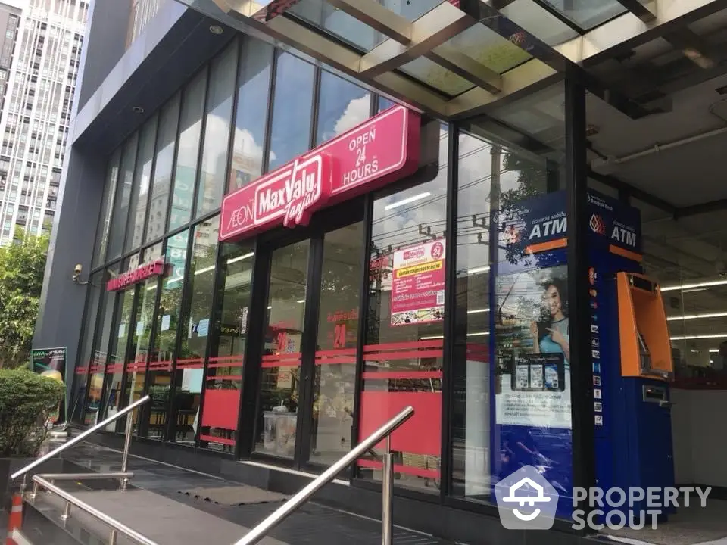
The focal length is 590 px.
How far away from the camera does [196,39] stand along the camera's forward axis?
940 centimetres

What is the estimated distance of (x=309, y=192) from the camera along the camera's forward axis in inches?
242

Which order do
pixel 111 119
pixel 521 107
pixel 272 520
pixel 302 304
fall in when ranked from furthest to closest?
1. pixel 111 119
2. pixel 302 304
3. pixel 521 107
4. pixel 272 520

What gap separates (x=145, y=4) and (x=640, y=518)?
13.8m

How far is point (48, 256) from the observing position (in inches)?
544

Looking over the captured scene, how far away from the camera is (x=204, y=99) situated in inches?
383

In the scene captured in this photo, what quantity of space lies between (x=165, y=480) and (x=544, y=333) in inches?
185

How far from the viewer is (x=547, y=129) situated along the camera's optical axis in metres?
4.21

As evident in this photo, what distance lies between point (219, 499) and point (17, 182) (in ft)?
284

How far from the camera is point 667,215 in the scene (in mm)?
6500

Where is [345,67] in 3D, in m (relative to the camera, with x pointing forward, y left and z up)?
(4.03, 0.12, 1.40)

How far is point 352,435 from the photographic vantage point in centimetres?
534

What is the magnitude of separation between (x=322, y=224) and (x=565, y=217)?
323 cm

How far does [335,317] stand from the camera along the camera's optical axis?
20.0 feet

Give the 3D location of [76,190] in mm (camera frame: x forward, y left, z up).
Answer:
(13906, 6768, 1935)

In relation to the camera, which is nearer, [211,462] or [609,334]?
[609,334]

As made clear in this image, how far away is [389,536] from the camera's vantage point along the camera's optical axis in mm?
2840

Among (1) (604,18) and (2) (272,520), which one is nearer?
(2) (272,520)

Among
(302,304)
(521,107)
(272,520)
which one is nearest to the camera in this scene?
(272,520)

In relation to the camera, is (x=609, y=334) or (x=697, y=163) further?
(x=697, y=163)

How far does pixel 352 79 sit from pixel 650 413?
319 cm

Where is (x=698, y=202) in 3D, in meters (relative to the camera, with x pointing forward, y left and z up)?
(6.34, -3.60, 0.75)

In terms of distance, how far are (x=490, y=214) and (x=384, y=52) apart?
146 cm
